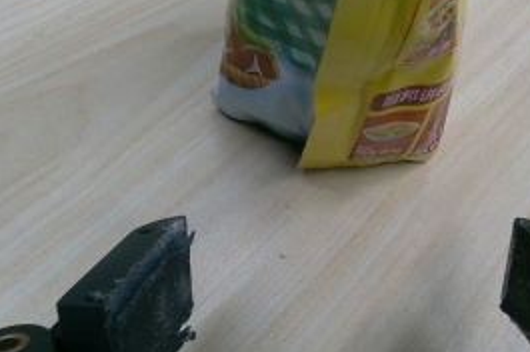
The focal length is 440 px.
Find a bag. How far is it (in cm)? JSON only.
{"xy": [341, 57], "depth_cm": 10.1}
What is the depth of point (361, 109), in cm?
11.5
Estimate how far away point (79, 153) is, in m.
0.14
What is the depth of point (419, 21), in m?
0.09
